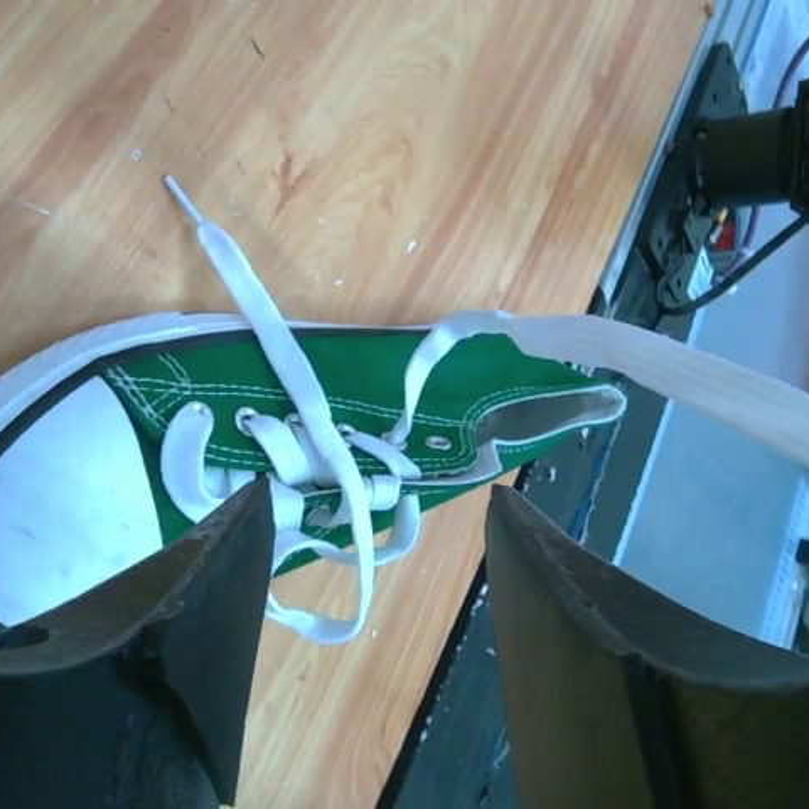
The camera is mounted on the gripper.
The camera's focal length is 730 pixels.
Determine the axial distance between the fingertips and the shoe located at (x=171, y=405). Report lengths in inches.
2.0 inches
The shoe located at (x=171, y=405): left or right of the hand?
left
